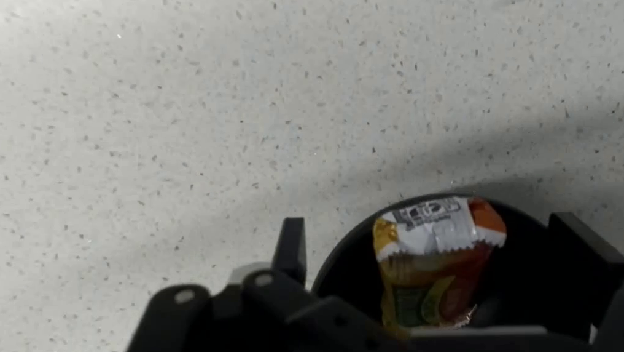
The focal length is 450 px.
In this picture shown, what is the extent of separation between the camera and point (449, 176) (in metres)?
0.23

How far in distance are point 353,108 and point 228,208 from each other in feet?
0.28

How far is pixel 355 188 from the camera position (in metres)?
0.24

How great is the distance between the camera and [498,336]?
0.309 feet

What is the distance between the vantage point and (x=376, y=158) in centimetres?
23.3

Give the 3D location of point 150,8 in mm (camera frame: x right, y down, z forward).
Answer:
(-76, -79, 222)

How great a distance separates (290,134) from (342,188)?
1.55 inches

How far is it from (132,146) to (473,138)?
17.5 cm

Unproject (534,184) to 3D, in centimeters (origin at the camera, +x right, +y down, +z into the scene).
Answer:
(11.8, 0.5, 23.1)

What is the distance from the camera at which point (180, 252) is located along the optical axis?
25.1cm

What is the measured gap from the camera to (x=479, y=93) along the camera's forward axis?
222mm

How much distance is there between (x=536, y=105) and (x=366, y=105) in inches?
3.38

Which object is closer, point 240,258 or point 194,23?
point 194,23

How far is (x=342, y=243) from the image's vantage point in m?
0.18

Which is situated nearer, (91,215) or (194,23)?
(194,23)

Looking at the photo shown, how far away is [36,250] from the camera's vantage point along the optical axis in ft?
0.84

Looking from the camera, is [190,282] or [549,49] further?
[190,282]
